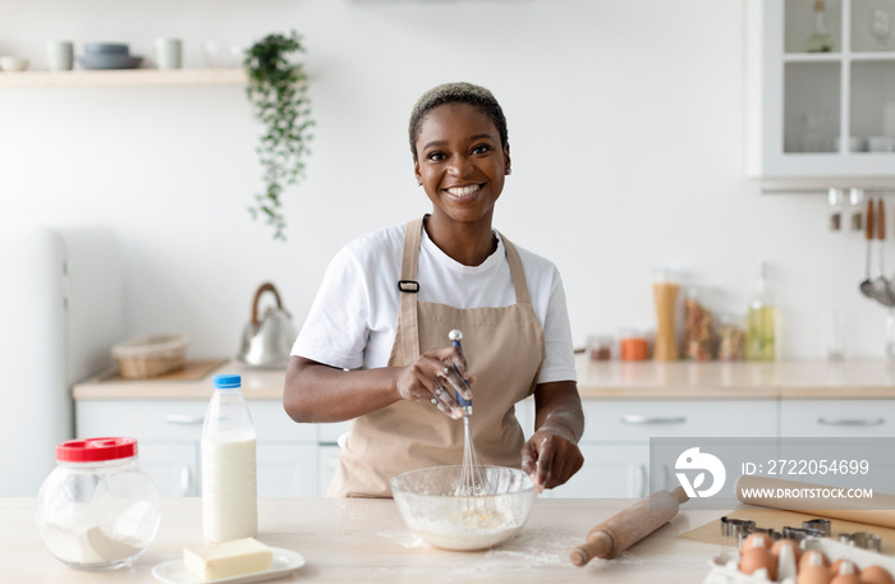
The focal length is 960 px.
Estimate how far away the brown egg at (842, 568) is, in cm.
106.3
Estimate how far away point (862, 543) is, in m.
1.287
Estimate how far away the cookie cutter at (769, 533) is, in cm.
129.4
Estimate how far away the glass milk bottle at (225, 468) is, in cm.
134.7
